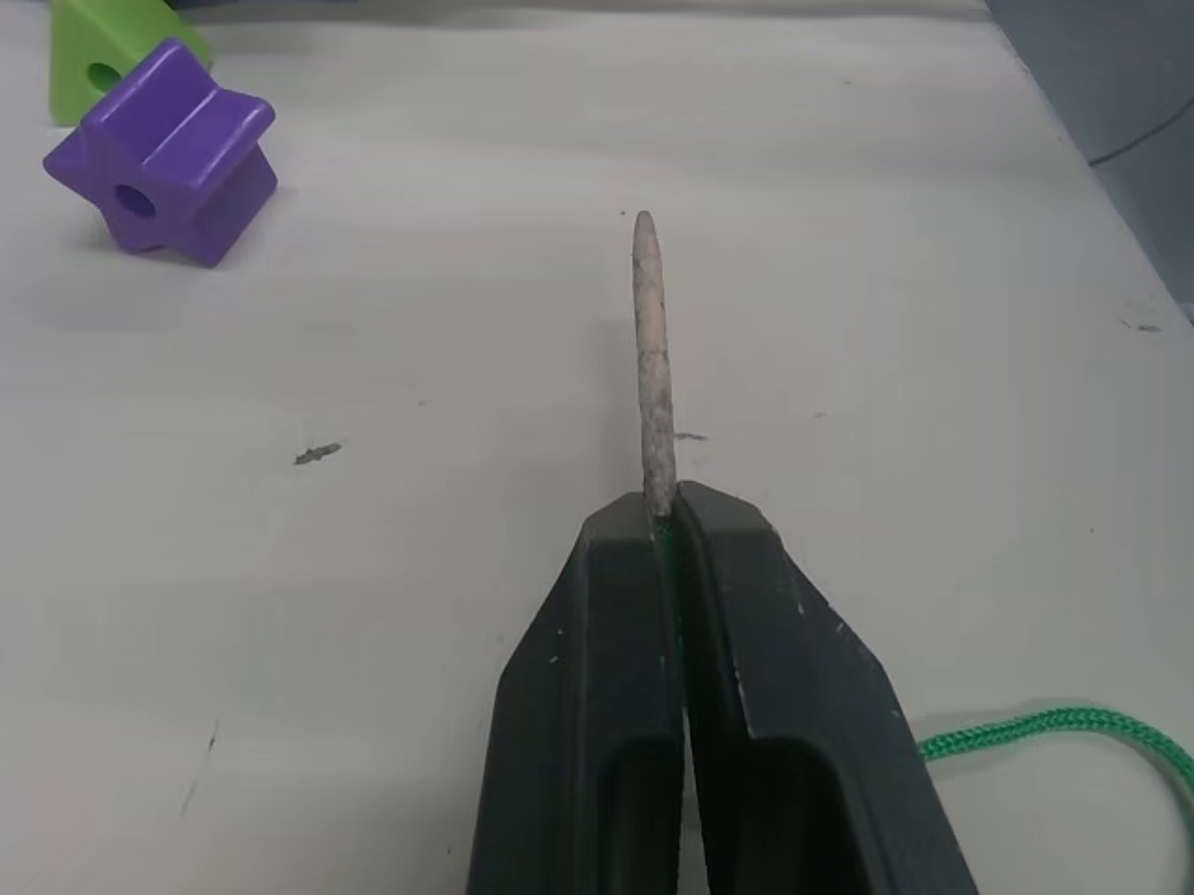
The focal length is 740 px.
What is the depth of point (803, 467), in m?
0.118
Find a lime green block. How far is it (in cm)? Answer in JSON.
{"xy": [101, 38], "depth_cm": 16.0}
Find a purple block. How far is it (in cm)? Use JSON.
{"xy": [163, 153], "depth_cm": 13.5}
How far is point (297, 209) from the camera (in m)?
0.160
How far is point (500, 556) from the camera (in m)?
0.107
